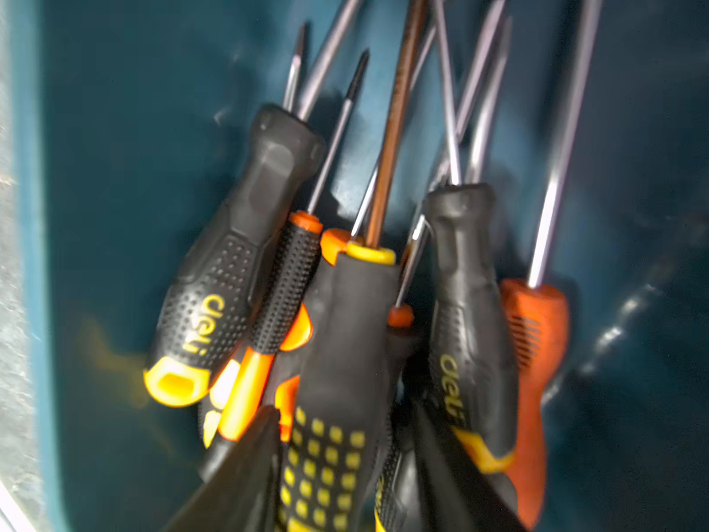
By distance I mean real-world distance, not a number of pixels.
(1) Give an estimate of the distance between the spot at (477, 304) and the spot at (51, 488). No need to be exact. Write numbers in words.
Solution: one hundred sixteen millimetres
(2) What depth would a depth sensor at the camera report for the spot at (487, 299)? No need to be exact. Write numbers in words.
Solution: eighty-four millimetres
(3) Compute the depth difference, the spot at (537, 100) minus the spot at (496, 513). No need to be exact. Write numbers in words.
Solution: twenty-four millimetres
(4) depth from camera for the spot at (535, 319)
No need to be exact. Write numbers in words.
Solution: ninety-three millimetres
